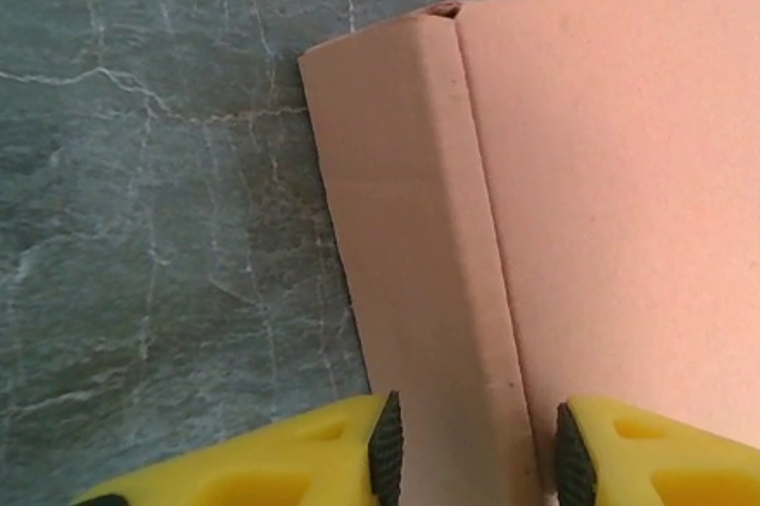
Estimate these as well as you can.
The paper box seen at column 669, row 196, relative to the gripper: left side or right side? Right
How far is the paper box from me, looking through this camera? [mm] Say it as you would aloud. One hundred seven millimetres
